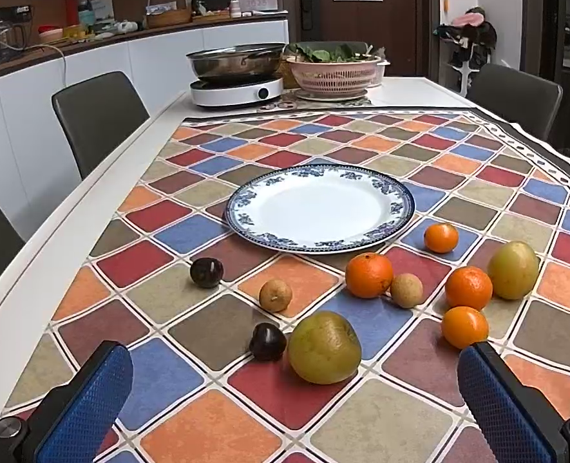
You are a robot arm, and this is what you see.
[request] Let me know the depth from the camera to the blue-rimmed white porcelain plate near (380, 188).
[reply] Its depth is about 49.0 centimetres.
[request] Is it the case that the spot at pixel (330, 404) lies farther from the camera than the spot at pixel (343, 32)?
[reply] No.
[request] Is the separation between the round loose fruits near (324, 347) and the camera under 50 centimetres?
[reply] Yes.
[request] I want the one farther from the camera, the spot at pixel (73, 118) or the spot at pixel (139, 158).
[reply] I think the spot at pixel (73, 118).
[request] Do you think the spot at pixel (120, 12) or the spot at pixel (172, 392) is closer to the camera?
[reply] That's the spot at pixel (172, 392).
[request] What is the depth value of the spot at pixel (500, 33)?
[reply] 186.4 centimetres or so.
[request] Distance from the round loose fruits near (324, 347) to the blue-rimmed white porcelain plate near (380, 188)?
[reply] Just about 30.1 centimetres.
